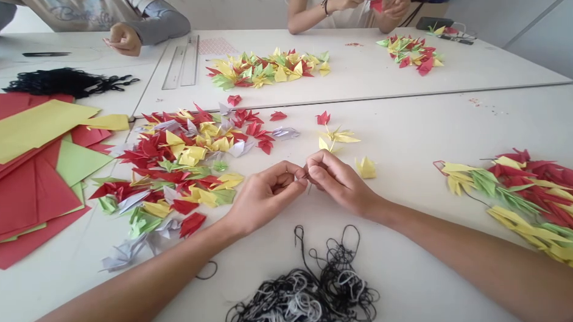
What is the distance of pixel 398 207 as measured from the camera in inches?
10.25

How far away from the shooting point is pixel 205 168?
0.323 m

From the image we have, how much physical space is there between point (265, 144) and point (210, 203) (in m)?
0.150

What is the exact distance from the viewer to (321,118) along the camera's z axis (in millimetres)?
389

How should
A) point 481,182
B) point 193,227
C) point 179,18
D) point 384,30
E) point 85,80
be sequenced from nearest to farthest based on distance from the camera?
1. point 193,227
2. point 481,182
3. point 85,80
4. point 179,18
5. point 384,30

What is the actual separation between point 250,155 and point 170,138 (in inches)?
5.27

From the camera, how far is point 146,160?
336 mm

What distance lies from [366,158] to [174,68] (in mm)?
579

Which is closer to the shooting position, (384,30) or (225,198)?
(225,198)

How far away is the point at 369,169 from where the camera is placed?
1.054 ft

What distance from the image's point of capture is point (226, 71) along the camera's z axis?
461mm

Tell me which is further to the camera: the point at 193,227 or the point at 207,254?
the point at 193,227

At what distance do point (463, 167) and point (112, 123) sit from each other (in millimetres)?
658

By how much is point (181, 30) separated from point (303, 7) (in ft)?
1.500

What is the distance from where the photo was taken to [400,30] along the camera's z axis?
0.724m

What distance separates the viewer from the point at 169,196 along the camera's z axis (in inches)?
11.60

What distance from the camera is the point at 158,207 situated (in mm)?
292

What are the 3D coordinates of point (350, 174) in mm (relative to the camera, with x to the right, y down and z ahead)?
(83, 22, 252)

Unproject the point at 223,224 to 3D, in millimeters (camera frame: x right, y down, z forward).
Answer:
(-71, 94, 241)

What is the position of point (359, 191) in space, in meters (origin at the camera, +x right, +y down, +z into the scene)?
(0.092, 0.050, 0.247)

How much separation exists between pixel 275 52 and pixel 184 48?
30.5 centimetres

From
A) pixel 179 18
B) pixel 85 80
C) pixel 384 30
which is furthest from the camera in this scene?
pixel 384 30

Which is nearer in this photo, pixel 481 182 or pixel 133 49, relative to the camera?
pixel 481 182
